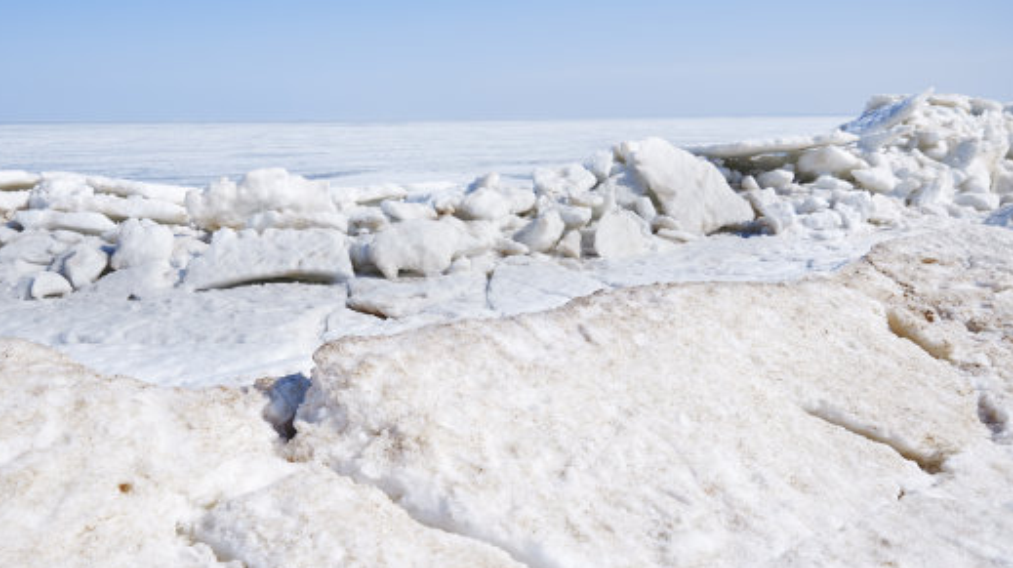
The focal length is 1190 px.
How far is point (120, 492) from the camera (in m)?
4.161
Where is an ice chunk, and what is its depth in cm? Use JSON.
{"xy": [650, 434], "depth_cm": 478.8}
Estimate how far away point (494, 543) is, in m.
4.232
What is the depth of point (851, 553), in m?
4.312
